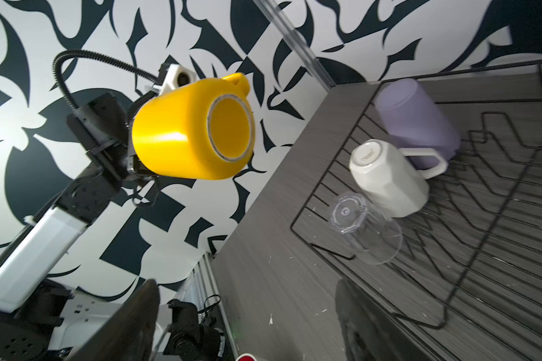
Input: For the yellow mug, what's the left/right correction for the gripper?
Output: 0.045 m left
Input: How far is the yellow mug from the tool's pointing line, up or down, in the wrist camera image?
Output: 0.028 m up
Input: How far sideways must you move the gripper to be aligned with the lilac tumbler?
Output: 0.242 m right
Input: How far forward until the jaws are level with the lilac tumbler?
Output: 0.256 m
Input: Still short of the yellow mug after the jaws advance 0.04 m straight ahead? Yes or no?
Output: yes
